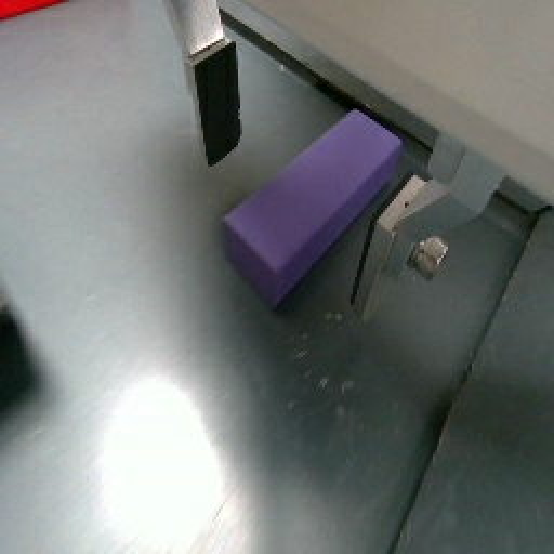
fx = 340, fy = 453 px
is the camera less than 30cm away from the spot at pixel x=265, y=230
A. Yes B. No
A
I want to know how far the spot at pixel x=498, y=492 is from the camera.
A. 2cm B. 10cm C. 3cm D. 6cm
B
Tell me the distance from the viewpoint to the spot at pixel x=399, y=330.
A. 15cm B. 31cm
A
